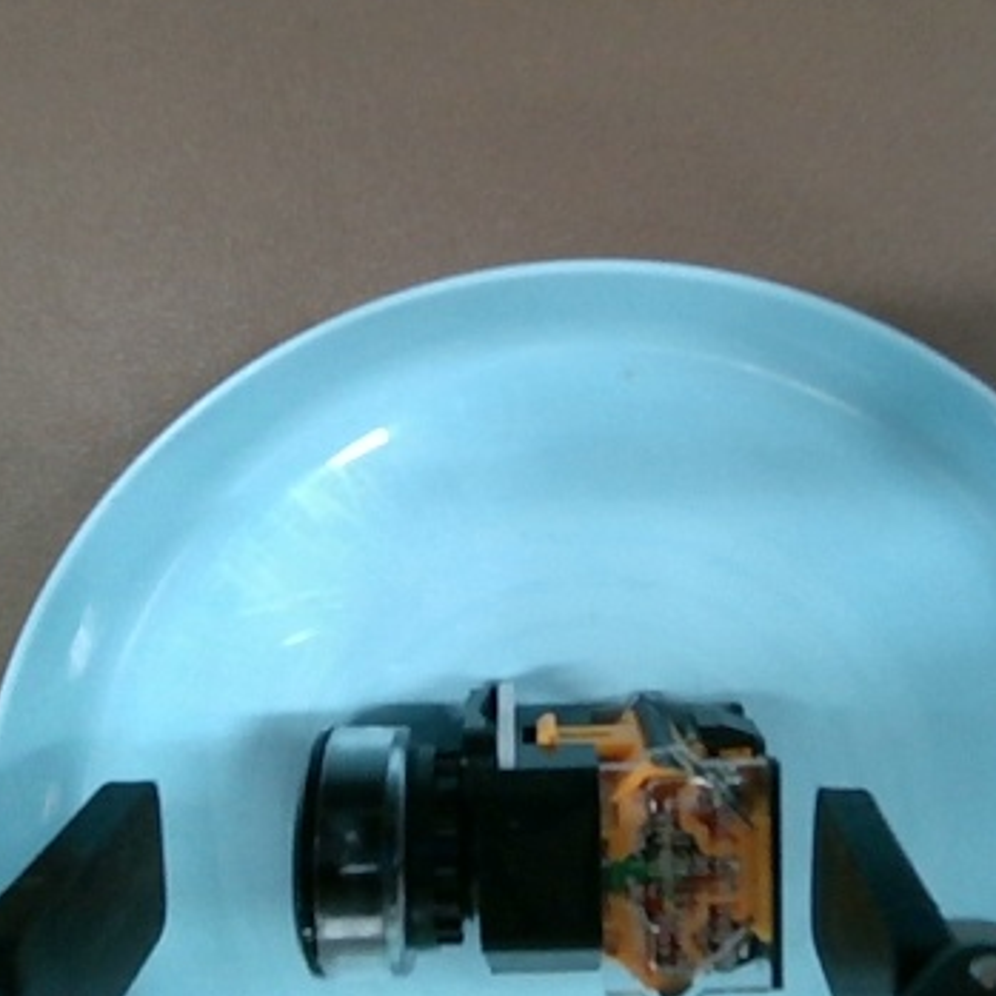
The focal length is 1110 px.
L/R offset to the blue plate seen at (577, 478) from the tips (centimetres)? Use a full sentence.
The lateral offset of the blue plate from the gripper fingertips is 1.3 cm to the right.

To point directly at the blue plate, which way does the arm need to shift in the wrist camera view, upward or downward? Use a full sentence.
In the camera picture, the jaws need to travel toward the blue plate by going up.

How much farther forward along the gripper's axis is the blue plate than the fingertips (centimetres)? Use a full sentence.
The gripper's remaining advance to be level with the blue plate is 1.1 cm.

